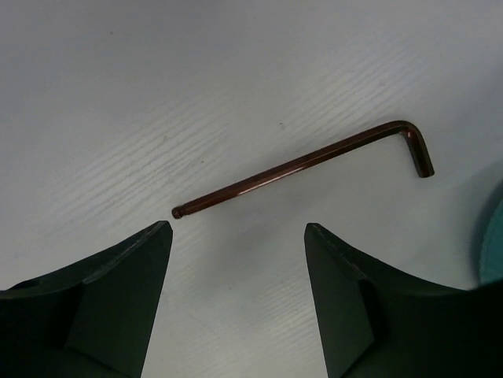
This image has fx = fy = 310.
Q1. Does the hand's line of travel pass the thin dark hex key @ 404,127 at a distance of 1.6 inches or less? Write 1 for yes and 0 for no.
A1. 0

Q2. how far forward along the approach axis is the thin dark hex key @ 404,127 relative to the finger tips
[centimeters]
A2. ~6.3 centimeters

